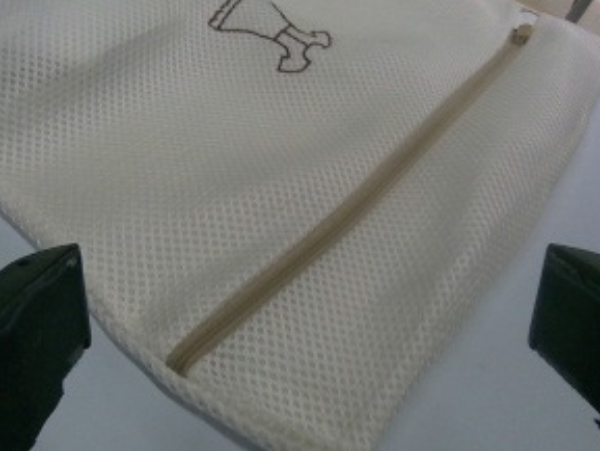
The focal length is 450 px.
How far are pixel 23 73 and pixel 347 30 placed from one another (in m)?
0.201

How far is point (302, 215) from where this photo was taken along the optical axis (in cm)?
21.3

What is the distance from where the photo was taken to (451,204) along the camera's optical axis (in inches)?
9.02

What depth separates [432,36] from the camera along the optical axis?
32.7 centimetres

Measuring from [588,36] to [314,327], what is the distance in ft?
1.119

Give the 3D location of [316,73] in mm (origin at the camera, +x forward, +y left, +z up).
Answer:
(273, -10, 91)

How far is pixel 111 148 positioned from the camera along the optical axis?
0.219m

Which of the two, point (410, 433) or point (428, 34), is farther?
point (428, 34)

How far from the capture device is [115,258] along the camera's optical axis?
18.5 centimetres

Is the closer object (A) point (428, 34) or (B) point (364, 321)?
(B) point (364, 321)

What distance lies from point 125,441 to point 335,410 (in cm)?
7.5

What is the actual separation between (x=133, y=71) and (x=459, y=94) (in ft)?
0.643

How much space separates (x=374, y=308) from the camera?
19.2cm

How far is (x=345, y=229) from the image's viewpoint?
0.213 m

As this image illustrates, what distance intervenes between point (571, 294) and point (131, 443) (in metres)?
0.143

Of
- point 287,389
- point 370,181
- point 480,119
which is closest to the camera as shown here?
point 287,389

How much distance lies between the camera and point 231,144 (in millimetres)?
233

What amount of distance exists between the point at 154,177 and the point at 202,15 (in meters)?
0.126

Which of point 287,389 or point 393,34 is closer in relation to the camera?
point 287,389

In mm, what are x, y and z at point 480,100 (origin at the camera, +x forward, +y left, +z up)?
(289, -112, 77)

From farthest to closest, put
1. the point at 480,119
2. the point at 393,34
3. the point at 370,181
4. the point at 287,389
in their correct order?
the point at 393,34 → the point at 480,119 → the point at 370,181 → the point at 287,389

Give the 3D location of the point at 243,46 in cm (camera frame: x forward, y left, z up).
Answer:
(27.6, 3.5, 11.0)

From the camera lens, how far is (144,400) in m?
0.161
